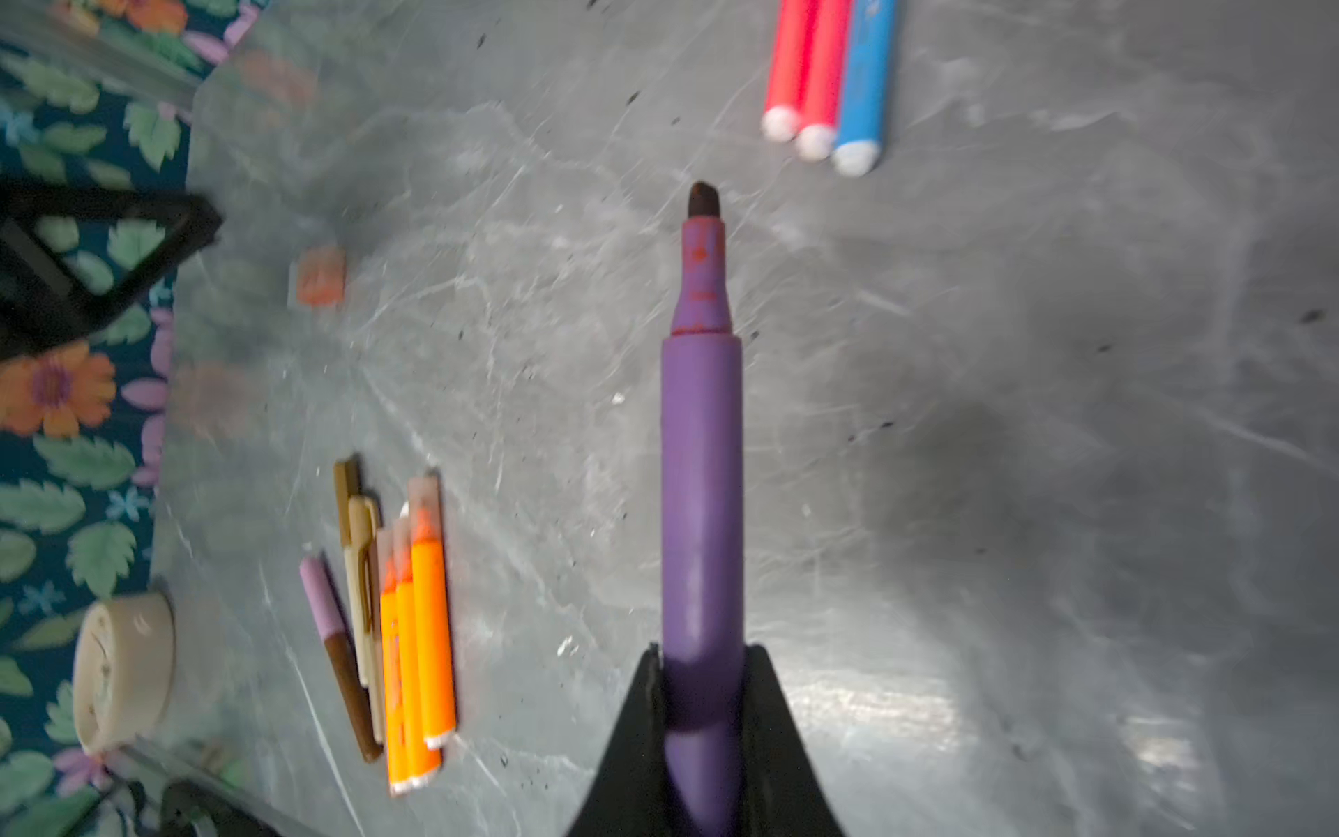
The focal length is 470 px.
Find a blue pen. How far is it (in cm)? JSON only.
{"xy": [853, 167], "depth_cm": 16.9}
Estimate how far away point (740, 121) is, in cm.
20.2
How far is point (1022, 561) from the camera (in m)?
0.14
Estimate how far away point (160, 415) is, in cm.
57.6
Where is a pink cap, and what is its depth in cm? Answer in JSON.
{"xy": [314, 568], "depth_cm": 32.5}
